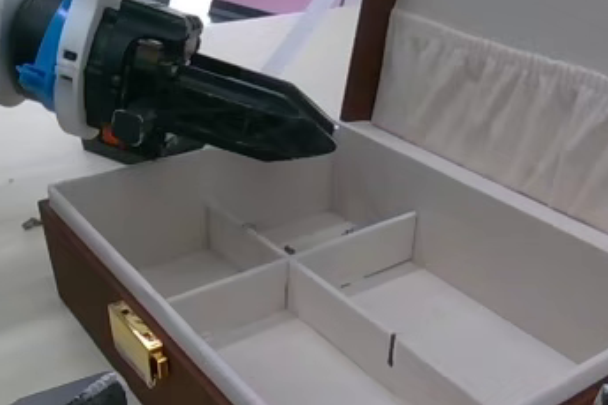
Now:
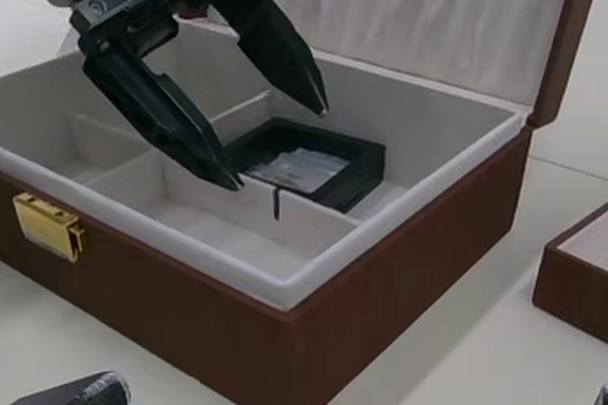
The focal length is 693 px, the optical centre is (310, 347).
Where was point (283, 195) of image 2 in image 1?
[399, 345]
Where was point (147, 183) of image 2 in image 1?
[269, 291]
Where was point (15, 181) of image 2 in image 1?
[118, 284]
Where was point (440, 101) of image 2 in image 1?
[607, 264]
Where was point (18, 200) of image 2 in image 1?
[113, 309]
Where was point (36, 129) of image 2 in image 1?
[170, 218]
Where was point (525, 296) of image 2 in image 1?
out of view
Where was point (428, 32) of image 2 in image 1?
out of view
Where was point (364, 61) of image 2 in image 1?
[529, 196]
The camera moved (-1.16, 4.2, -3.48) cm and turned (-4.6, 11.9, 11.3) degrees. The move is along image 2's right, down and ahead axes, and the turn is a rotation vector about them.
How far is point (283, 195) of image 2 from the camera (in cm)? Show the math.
Match in image 1: (399, 345)
Lens distortion: small
Corrected for the turn = (399, 345) rotated by (4.6, -11.9, -11.3) degrees = (248, 286)
Disparity in y = 286 − 195 = 91 px
Pixels from centre = 286 − 347 = -61 px
Depth = (focal length × move down − pixels from centre × move ahead) ÷ disparity = (693 × 4.2 − (-61) × (-3.48)) ÷ 91 = (2910.6 − 212.28) ÷ 91 = 2698.32 ÷ 91 = 29.7 cm
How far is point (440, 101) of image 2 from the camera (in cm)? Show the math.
Match in image 1: (607, 264)
Lens distortion: small
Corrected for the turn = (607, 264) rotated by (4.6, -11.9, -11.3) degrees = (427, 173)
Disparity in y = 173 − 101 = 72 px
Pixels from centre = 173 − 347 = -174 px
Depth = (focal length × move down − pixels from centre × move ahead) ÷ disparity = (693 × 4.2 − (-174) × (-3.48)) ÷ 72 = (2910.6 − 605.52) ÷ 72 = 2305.08 ÷ 72 = 32.0 cm
